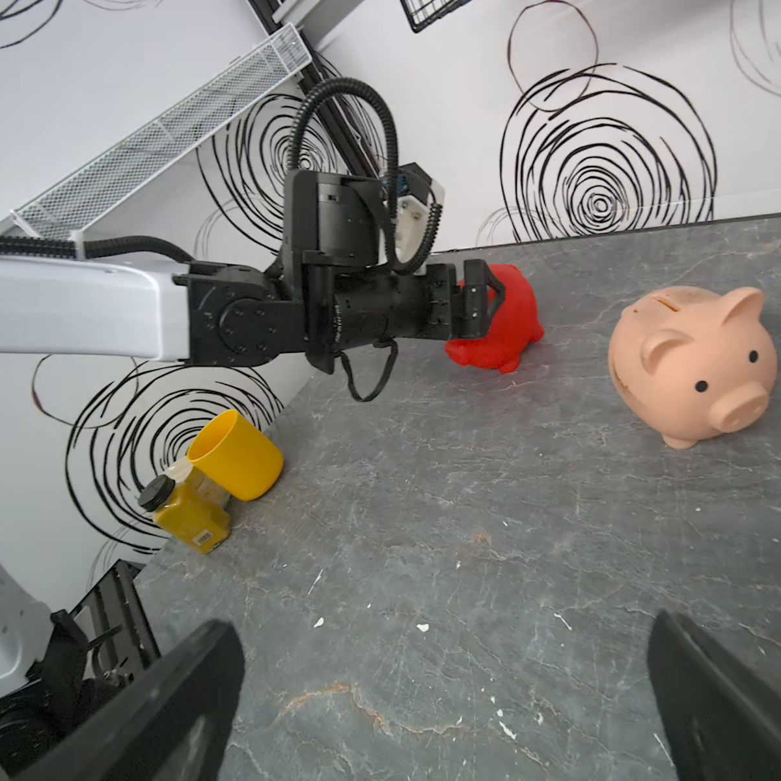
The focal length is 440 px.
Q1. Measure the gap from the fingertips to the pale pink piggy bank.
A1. 26.2 cm

